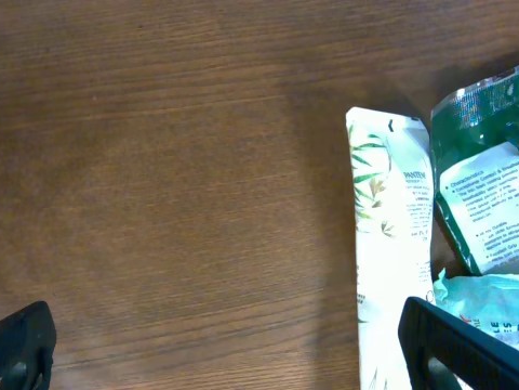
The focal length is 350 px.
Question: left or right for the green packet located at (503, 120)
Reply in plain English.
Answer: Right for the green packet.

Question: If the hand keeps moving straight where it points, how far until the fingertips are level with the green packet? Reply in plain English.
Answer: The green packet is 0.150 meters ahead.

Question: What vertical offset, in the gripper frame, lies between the green packet and the gripper's approach axis? Reply in plain English.
Answer: A correction of 0.017 meters up.

